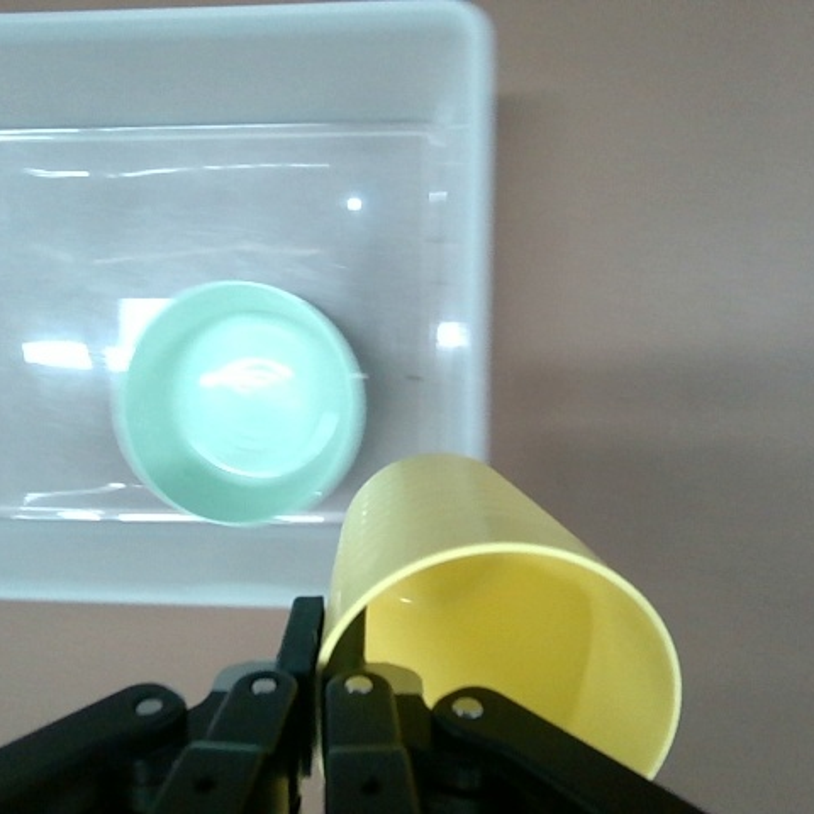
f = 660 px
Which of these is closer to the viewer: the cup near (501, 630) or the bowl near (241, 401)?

It's the cup.

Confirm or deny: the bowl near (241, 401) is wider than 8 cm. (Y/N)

Y

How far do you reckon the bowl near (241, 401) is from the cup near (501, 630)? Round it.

It comes to 21 cm.

